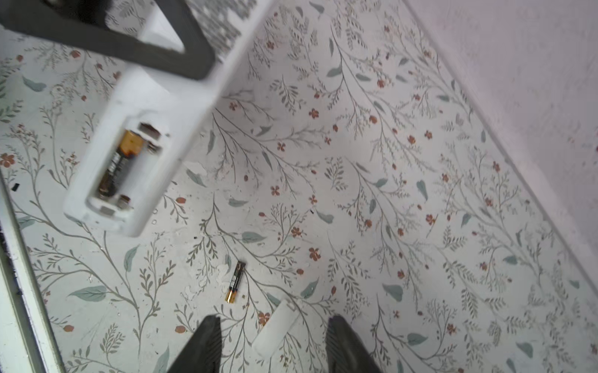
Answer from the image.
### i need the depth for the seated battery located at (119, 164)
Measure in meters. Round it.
Roughly 0.14 m

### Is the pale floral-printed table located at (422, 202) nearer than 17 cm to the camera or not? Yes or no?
No

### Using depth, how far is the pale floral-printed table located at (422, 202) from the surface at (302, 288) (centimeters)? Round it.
Roughly 23 cm

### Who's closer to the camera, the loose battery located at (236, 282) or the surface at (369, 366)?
The surface at (369, 366)

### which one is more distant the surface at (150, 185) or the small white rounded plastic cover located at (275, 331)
The small white rounded plastic cover located at (275, 331)

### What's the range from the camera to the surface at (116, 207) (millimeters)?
Roughly 146 mm

